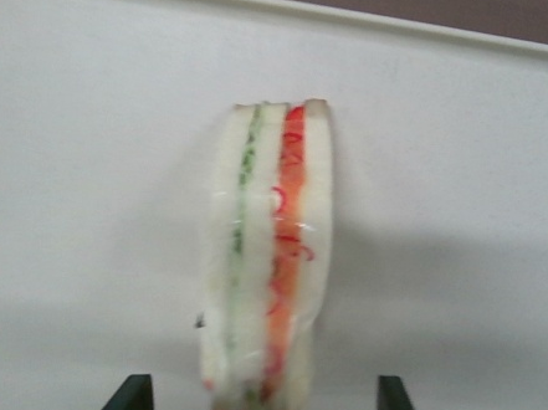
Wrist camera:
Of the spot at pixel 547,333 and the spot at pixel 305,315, the spot at pixel 547,333 is lower.
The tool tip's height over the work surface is 9.8 centimetres.
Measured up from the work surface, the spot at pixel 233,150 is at 4.2 centimetres.
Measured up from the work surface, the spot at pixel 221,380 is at 7.0 centimetres.
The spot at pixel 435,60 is 0.0 centimetres above the work surface.
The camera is 24.9 centimetres above the work surface.
